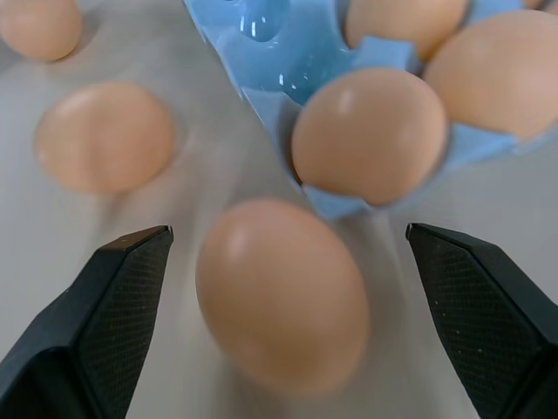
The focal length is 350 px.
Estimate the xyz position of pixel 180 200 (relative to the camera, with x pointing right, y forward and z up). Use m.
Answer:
(-0.036, 0.132, 0.003)

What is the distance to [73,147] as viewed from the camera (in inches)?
4.33

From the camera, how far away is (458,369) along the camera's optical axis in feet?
0.247

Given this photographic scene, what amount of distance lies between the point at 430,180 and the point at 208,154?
8.5 cm

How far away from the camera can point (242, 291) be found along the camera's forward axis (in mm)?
76

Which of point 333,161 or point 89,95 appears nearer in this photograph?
point 333,161

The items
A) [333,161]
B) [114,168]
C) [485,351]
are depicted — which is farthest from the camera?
[114,168]

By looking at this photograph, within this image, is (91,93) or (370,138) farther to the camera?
(91,93)

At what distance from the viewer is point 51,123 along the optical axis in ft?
0.370

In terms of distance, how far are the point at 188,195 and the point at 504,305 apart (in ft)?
0.344

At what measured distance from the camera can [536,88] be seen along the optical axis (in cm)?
8.6

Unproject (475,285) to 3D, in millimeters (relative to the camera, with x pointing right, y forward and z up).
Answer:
(41, 70, -16)

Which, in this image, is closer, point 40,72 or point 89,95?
point 89,95

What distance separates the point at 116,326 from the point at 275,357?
0.033 meters

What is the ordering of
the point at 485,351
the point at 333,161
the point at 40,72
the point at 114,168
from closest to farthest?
the point at 485,351 → the point at 333,161 → the point at 114,168 → the point at 40,72

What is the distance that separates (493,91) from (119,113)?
11.2cm

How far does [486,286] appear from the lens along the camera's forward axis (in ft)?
0.218

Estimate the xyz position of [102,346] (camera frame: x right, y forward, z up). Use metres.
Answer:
(-0.030, 0.060, -0.024)

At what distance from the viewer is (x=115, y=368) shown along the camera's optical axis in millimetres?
65

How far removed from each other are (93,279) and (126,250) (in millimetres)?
11

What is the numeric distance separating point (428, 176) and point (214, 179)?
78mm

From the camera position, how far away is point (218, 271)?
80 millimetres

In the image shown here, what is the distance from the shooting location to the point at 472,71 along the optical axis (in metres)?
0.092
